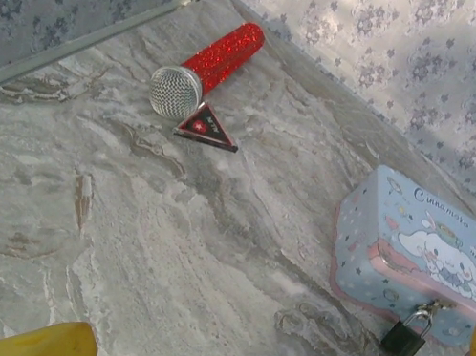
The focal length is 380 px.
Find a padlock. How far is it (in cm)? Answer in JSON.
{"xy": [401, 343], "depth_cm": 35.0}
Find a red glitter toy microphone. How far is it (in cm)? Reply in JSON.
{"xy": [179, 88], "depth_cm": 34.7}
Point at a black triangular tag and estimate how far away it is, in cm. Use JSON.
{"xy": [202, 128], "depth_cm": 38.8}
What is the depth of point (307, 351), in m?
0.315
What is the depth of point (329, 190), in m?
0.453
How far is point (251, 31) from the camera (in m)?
0.494
